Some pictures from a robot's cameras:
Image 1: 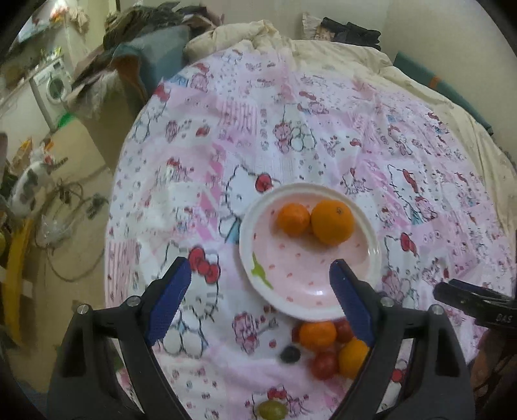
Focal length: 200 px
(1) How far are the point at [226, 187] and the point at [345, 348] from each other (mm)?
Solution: Around 270 millimetres
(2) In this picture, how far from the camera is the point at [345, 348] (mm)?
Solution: Around 176 millimetres
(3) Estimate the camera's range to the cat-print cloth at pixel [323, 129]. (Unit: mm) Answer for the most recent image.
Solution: Around 412 millimetres
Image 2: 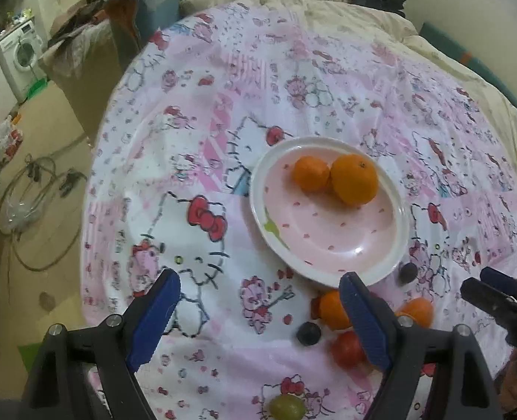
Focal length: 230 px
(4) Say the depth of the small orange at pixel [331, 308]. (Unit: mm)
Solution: Around 187 millimetres
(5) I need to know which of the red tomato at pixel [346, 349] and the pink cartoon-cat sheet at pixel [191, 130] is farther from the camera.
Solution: The pink cartoon-cat sheet
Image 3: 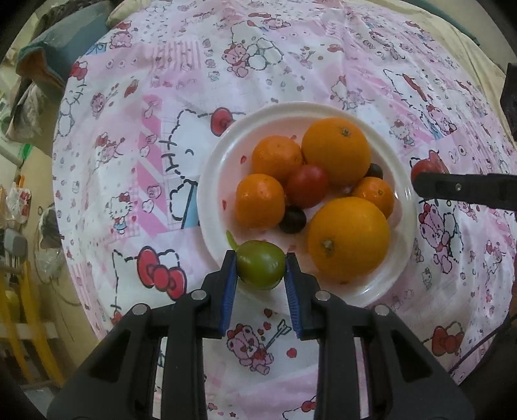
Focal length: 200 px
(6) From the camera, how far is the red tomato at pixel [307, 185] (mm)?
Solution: Around 145 millimetres
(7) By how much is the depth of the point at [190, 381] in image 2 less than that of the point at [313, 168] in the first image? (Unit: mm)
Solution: 181 millimetres
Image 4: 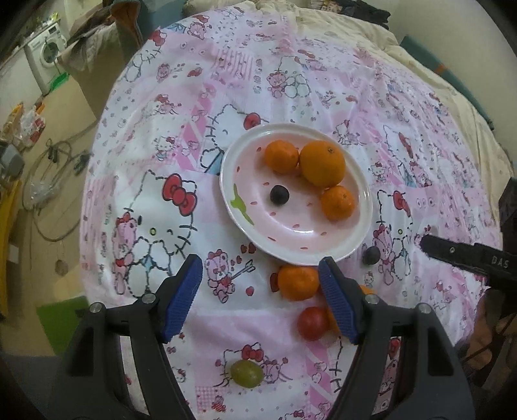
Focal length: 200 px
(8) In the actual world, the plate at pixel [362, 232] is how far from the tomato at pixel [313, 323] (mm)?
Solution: Around 122 millimetres
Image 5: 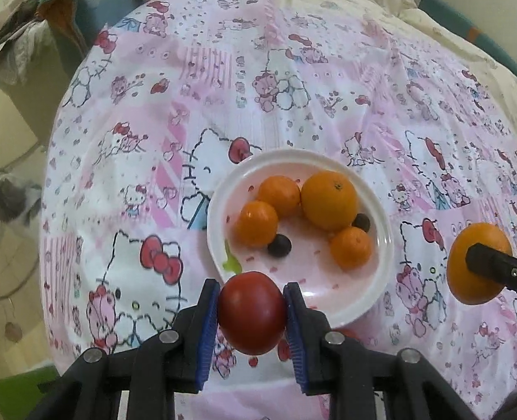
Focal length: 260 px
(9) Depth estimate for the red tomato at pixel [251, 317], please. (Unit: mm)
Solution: Around 101 millimetres
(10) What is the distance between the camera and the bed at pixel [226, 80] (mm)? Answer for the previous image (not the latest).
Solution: Around 300 millimetres
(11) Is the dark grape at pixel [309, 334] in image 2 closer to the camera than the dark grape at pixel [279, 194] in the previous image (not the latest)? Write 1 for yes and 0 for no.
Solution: 1
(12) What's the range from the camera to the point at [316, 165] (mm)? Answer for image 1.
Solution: Around 330 millimetres
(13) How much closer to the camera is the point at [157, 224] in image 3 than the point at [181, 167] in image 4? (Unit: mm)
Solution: 63 millimetres
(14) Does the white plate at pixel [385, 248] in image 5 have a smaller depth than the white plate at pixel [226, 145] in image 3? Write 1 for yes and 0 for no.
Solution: 0
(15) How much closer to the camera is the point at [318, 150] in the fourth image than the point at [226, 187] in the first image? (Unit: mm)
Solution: 60 millimetres
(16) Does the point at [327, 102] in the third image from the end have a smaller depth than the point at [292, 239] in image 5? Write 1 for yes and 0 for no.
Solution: 1
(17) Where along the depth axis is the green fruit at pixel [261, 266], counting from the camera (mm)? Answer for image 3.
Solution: Around 107 millimetres
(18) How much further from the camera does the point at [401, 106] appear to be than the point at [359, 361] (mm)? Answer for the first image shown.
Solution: Around 378 millimetres
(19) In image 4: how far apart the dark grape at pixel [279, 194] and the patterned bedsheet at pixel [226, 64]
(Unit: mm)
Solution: Around 283 millimetres
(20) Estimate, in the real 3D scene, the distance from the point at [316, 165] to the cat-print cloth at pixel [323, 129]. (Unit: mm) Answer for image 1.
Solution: Around 141 millimetres
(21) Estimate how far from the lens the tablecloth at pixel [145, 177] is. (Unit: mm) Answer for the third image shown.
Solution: Around 161 millimetres
